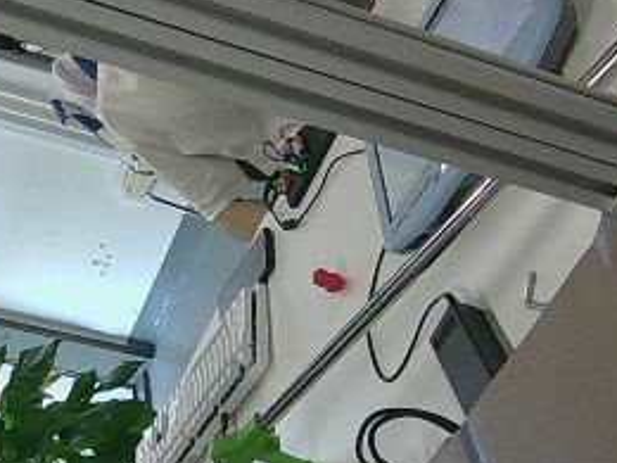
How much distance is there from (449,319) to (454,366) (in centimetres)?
4.1

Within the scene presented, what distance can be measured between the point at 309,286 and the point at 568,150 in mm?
685

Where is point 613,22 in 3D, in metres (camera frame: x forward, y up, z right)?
(0.881, 0.161, 0.233)

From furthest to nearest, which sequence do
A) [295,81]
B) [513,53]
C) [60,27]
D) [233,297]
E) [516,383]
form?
1. [233,297]
2. [513,53]
3. [516,383]
4. [295,81]
5. [60,27]

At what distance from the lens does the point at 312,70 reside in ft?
1.876

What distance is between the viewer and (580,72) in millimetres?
909

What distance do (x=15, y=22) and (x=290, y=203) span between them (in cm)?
87.8

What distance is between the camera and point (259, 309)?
4.543 feet

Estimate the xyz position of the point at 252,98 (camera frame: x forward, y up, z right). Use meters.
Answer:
(0.575, 0.069, -0.029)

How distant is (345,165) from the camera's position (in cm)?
127.6

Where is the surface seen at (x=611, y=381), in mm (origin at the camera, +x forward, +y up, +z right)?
(668, -88, 177)

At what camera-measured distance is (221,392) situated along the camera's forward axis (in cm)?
139.6

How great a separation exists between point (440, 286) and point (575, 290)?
0.307 meters

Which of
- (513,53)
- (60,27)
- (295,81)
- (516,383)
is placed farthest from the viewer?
(513,53)

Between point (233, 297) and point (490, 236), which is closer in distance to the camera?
point (490, 236)

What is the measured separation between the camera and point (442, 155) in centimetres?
61.8

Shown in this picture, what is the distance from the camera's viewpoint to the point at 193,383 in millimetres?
1507

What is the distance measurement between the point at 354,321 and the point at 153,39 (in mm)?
499

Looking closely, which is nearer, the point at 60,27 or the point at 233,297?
the point at 60,27

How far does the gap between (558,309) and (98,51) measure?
13.85 inches

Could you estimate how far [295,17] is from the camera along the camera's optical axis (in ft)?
1.819

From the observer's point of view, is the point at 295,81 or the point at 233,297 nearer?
the point at 295,81

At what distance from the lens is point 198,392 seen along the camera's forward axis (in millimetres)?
1465
